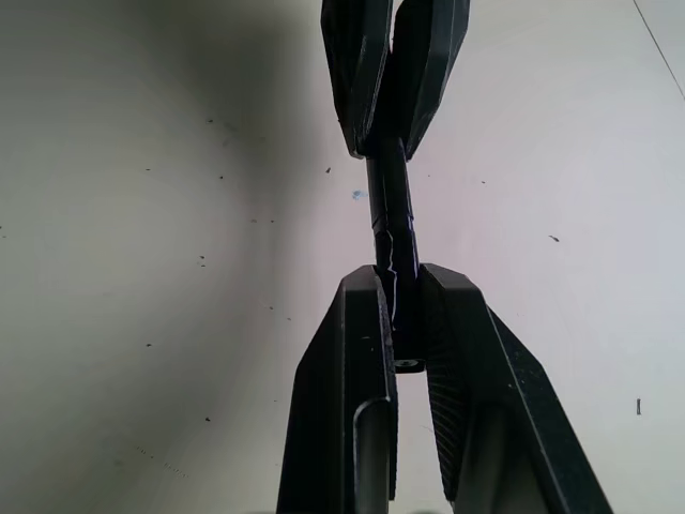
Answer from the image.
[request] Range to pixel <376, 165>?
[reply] 11.1 centimeters
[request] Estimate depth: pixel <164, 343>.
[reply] 11.0 centimeters
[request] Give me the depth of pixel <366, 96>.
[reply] 10.5 centimeters
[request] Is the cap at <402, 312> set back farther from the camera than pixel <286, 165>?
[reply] no
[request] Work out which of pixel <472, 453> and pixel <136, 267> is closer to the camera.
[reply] pixel <472, 453>
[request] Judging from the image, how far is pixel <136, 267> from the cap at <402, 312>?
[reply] 7.5 centimeters
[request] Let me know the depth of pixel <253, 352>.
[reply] 11.5 centimeters
